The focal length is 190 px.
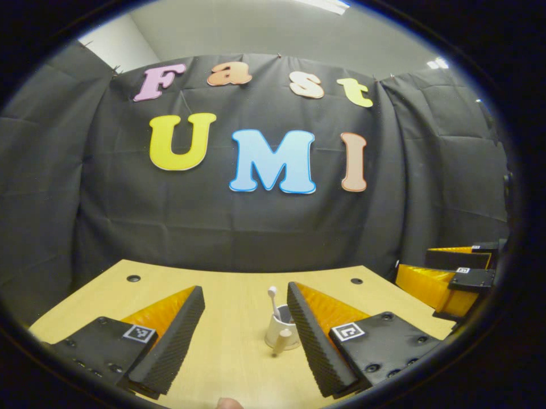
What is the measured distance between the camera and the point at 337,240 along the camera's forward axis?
774mm

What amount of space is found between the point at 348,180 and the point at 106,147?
112.1 cm

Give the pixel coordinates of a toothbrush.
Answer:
[272,294]

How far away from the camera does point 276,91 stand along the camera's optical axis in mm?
668

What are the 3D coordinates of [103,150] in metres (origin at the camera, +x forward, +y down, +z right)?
(0.536, -0.307, -0.777)

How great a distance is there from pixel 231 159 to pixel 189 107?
334mm

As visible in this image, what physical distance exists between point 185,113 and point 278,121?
39.6 cm

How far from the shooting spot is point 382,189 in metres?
0.802

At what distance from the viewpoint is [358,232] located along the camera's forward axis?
794 mm

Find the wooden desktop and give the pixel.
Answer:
[228,352]

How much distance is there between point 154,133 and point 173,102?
0.602 ft

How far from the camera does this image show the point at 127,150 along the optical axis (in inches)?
22.44

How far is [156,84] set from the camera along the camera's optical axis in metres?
0.557

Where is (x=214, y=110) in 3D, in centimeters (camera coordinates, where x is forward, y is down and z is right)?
(62.9, -44.5, -22.1)

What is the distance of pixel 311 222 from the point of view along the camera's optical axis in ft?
2.436

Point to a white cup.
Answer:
[276,330]

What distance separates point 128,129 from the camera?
0.559 meters
